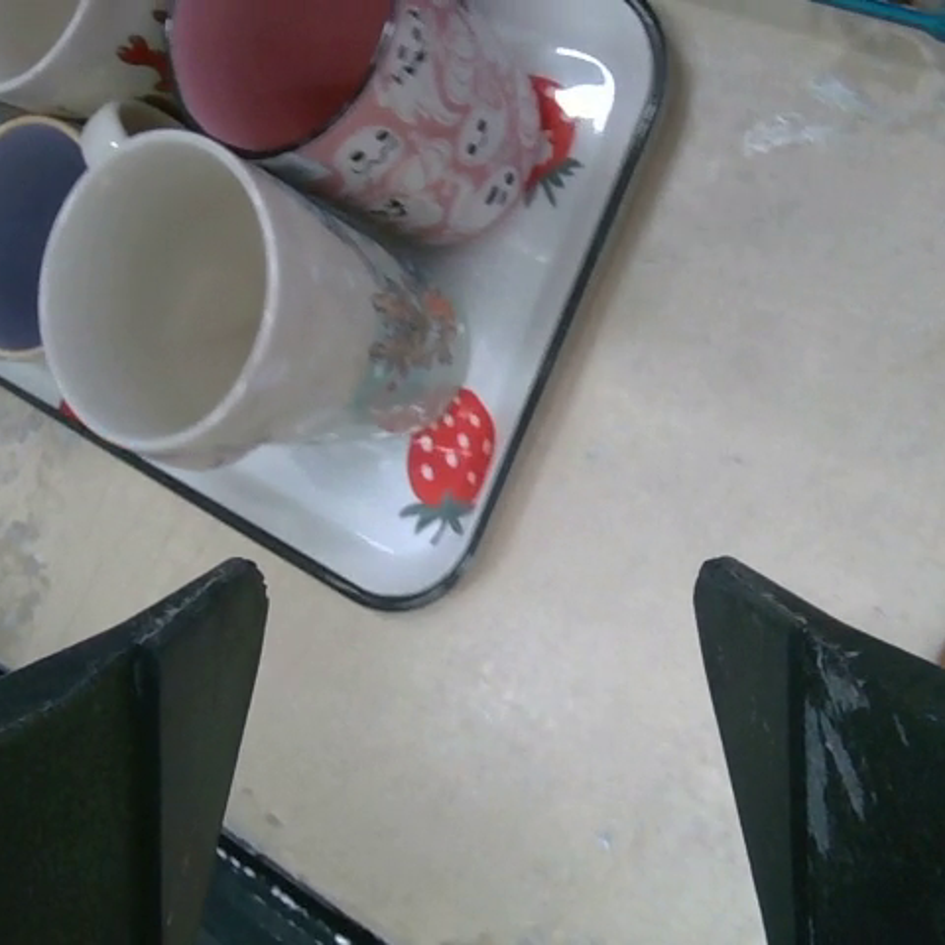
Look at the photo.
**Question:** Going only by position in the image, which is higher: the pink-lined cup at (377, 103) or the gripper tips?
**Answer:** The pink-lined cup at (377, 103)

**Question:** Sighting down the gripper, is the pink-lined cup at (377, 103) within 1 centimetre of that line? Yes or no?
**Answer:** No

